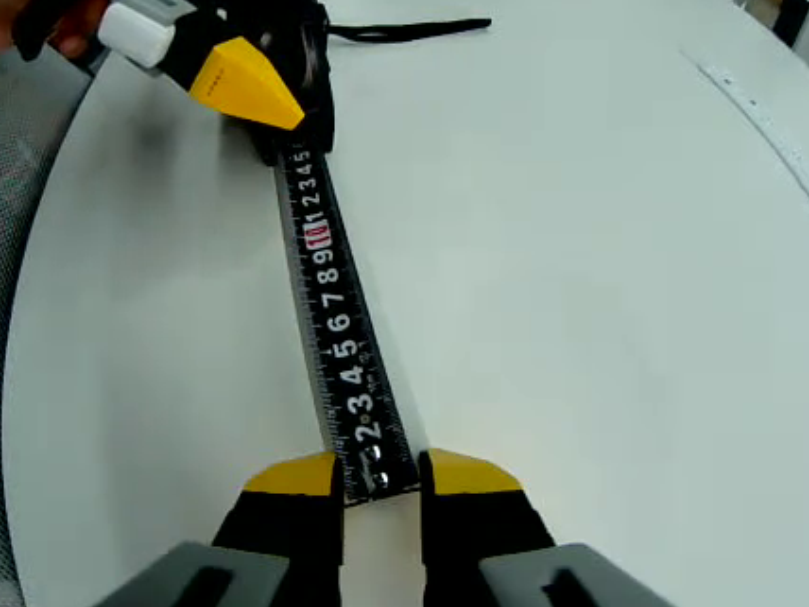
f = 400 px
The width of the tape measure at column 356, row 407 is 24 mm.
From the viewpoint of this photo, the tape measure at column 356, row 407 is 119 mm away.
